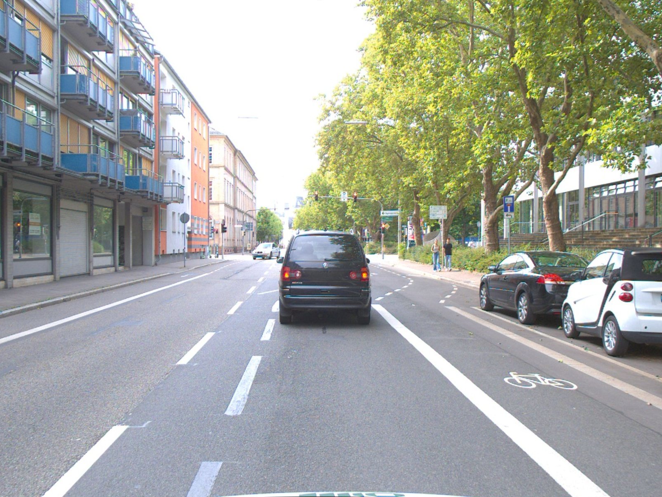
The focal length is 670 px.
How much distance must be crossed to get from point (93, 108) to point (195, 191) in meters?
30.3

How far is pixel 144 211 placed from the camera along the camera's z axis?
40.2m

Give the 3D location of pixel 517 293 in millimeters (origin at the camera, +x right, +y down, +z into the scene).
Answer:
(3954, 916, 14272)

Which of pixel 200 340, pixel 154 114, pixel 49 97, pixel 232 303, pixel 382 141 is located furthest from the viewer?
pixel 382 141

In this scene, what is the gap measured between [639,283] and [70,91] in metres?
21.2

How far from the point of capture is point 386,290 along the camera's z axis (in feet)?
71.8

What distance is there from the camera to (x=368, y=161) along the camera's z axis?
2328 inches

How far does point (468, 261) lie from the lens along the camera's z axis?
3349cm

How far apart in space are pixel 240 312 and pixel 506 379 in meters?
8.05

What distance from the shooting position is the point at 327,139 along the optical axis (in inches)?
2085

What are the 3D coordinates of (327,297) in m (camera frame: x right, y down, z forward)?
(-0.06, 0.84, 11.89)

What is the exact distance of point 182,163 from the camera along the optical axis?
49.0 meters

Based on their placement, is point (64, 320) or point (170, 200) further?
point (170, 200)

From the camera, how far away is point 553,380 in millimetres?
7848

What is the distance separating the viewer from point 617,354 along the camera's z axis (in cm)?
983

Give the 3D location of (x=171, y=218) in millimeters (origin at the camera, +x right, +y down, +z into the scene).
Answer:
(-10776, -1906, 44995)

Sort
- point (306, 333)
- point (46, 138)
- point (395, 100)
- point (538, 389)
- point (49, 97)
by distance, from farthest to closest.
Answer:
point (395, 100) > point (49, 97) > point (46, 138) > point (306, 333) > point (538, 389)

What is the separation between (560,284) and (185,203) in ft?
134

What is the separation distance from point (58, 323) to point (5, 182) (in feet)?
29.3

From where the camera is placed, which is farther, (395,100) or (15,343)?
(395,100)

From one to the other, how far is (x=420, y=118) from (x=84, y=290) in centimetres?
2212

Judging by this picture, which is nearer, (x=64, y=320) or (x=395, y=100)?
(x=64, y=320)

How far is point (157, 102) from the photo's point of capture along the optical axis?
40555 mm
